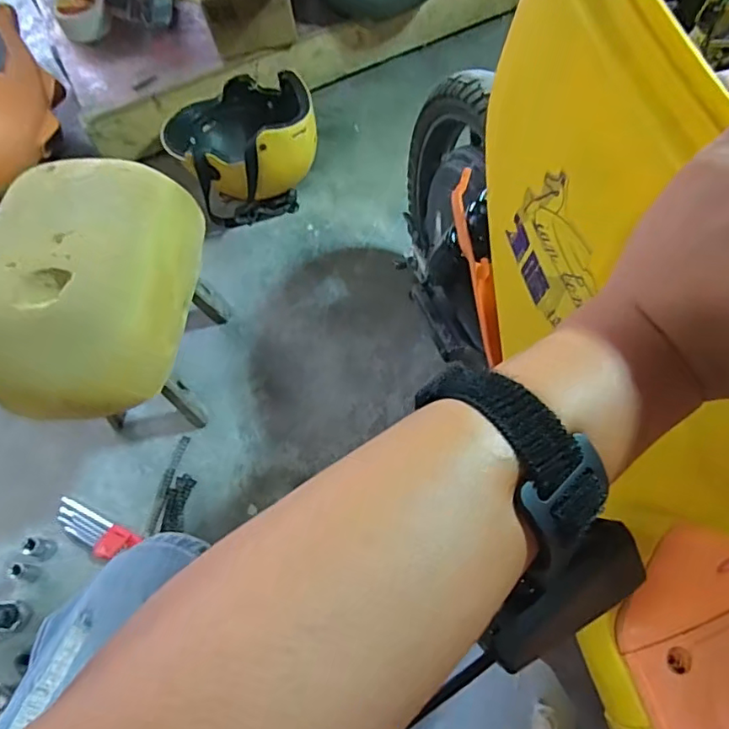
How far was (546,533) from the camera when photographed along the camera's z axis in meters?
0.166

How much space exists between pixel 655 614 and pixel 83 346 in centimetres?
62.8

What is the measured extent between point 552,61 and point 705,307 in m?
0.179

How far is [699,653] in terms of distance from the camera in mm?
416

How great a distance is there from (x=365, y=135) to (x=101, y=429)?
739 mm

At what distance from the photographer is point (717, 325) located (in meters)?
0.194

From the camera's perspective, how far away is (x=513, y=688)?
0.453 metres

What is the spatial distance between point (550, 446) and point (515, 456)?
0.041ft

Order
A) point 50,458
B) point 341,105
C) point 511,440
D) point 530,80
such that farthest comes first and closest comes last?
point 341,105 → point 50,458 → point 530,80 → point 511,440

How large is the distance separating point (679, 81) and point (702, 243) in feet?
0.272

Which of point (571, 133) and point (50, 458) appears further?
point (50, 458)

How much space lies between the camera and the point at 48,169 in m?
0.727

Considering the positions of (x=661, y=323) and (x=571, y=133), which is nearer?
(x=661, y=323)

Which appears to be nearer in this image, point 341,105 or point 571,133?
point 571,133

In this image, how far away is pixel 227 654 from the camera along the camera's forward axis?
0.122 meters

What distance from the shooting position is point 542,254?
0.348 metres

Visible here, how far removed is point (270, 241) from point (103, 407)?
0.460 metres

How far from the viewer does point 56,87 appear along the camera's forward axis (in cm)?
114.7

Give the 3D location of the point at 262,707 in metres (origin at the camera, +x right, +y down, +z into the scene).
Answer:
(-0.021, 0.075, 0.117)

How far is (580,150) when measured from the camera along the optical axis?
0.291m

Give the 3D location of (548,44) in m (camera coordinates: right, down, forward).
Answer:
(0.102, -0.172, 0.304)

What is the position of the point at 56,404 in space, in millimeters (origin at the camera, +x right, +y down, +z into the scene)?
(-347, 49, 659)

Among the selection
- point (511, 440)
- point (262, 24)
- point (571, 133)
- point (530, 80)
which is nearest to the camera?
point (511, 440)
